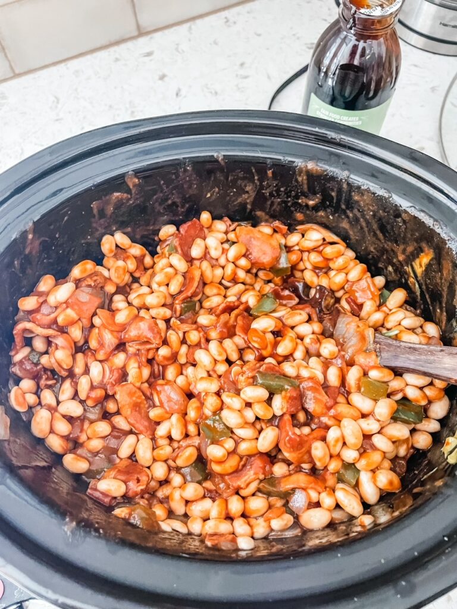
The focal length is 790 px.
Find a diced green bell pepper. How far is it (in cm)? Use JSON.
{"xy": [275, 382], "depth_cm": 50.4}
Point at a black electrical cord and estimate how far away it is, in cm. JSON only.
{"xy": [287, 83], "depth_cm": 72.4}
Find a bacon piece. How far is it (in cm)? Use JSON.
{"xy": [243, 476], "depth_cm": 49.2}
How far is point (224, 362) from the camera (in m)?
0.52
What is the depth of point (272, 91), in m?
0.73
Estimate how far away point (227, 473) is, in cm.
49.2
